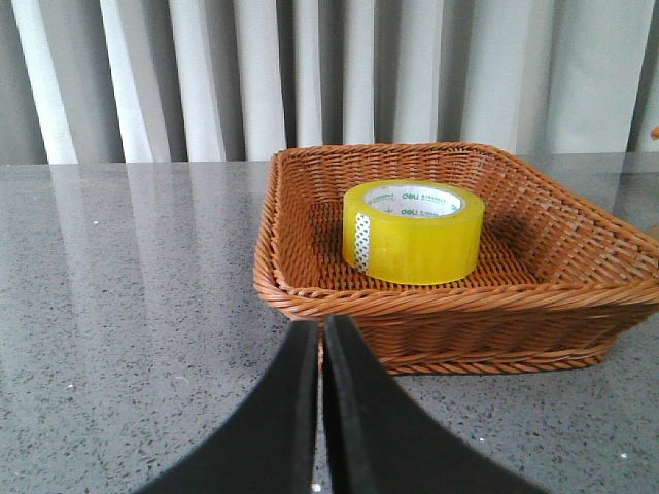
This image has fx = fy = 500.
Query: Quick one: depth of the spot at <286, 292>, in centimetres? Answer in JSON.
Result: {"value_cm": 26.7}
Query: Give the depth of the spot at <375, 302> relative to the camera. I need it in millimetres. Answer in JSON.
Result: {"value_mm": 258}
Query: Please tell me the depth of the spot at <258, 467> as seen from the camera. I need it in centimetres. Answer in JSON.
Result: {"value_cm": 6.2}
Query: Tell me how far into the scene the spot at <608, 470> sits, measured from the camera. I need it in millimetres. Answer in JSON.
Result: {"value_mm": 237}
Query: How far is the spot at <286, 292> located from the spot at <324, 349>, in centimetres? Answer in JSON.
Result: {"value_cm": 16.3}
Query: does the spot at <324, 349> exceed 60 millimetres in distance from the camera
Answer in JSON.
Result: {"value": true}
